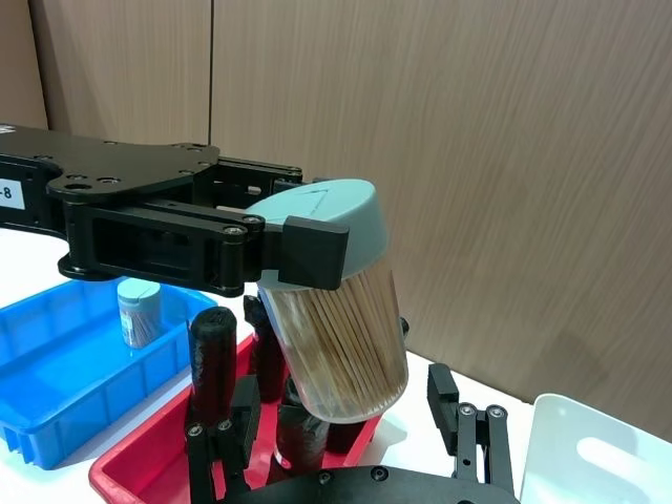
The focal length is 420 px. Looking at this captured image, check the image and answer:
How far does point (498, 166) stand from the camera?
48.0cm

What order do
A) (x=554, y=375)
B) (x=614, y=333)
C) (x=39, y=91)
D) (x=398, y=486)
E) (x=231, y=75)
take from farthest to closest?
(x=39, y=91) → (x=231, y=75) → (x=554, y=375) → (x=614, y=333) → (x=398, y=486)

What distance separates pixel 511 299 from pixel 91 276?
0.504 meters

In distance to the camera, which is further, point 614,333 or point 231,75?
point 231,75

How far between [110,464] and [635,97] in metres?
0.577

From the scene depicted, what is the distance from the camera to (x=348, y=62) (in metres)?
0.519

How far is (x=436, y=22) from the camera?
0.458m

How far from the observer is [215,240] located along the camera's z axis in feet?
0.394

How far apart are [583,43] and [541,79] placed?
0.150 feet

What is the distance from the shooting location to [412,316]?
1.987 ft

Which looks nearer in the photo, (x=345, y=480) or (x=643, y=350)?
(x=345, y=480)

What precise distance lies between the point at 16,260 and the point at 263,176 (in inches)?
27.22

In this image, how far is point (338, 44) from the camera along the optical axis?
1.697ft

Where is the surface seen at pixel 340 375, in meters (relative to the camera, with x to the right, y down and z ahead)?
(0.002, 0.043, 0.146)

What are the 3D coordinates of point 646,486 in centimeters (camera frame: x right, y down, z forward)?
(30.1, 22.6, 39.7)

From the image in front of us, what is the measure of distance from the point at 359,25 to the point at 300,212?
1.437ft

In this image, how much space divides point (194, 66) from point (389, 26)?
1.027ft

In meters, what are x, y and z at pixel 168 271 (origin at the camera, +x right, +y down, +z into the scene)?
(-0.051, 0.006, 0.127)

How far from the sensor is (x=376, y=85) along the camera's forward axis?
20.21 inches

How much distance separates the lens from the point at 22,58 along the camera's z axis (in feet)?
2.440

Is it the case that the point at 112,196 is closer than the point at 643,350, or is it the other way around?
the point at 112,196

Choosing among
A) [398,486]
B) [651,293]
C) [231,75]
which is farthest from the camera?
[231,75]

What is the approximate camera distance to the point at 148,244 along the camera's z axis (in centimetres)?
12.6
